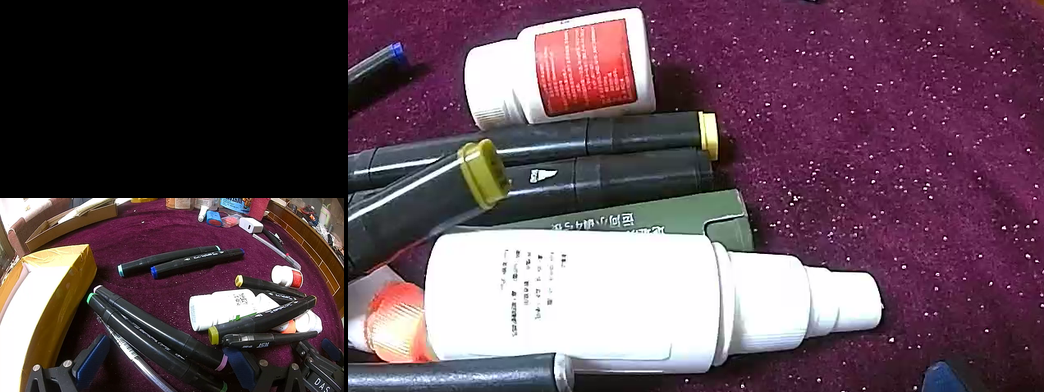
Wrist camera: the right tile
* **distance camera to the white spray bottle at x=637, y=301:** 0.094m
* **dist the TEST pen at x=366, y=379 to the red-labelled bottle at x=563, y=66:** 0.097m
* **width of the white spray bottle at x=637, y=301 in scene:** 0.029m
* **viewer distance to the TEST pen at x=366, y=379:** 0.080m
